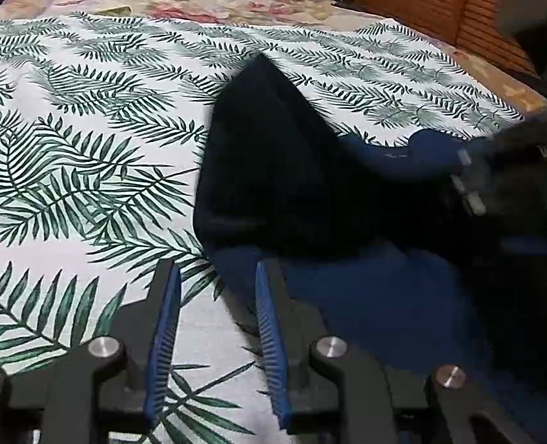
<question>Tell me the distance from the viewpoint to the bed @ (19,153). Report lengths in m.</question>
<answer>I'd say 0.297 m.</answer>
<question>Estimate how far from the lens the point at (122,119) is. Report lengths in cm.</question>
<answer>About 39.5 cm from the camera.</answer>
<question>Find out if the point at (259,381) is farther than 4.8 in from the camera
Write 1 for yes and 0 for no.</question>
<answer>1</answer>
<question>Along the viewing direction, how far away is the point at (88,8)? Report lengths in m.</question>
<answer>Close to 0.907 m.</answer>
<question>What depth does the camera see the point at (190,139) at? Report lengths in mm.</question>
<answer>The camera is 383 mm from the point at (190,139).</answer>
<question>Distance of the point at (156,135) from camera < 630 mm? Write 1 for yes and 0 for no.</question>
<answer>1</answer>
